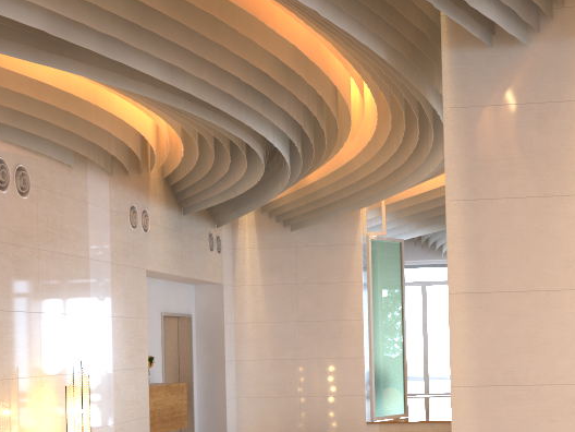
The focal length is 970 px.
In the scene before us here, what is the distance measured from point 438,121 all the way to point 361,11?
15.0 ft

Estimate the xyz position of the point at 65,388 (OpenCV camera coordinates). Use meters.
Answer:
(-2.23, 1.75, 9.89)

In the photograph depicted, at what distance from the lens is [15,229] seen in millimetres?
9814

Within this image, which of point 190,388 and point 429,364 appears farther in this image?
point 429,364

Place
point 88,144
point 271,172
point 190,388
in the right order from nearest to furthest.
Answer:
point 88,144, point 271,172, point 190,388

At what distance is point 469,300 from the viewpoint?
6.37 meters

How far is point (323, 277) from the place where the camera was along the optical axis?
1667 cm

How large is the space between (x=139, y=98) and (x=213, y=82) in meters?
1.65

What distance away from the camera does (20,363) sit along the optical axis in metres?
9.67

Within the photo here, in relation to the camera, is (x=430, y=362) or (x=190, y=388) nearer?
(x=190, y=388)

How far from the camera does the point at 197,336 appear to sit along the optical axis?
647 inches

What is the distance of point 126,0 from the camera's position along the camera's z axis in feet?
21.4

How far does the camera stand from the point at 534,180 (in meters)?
6.37

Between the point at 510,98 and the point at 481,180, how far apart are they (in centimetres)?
57

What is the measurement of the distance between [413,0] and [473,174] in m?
1.22

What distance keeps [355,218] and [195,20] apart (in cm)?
993

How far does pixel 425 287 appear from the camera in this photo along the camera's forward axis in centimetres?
2357

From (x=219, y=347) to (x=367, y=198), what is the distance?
4145 millimetres

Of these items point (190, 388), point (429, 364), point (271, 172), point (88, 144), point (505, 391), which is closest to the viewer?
point (505, 391)

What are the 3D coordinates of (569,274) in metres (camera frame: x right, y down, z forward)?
(1.86, 0.37, 6.24)

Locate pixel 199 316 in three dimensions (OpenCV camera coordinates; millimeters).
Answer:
(-1478, 1707, 16471)

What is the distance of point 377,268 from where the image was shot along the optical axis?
16.7 metres

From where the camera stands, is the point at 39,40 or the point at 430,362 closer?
the point at 39,40
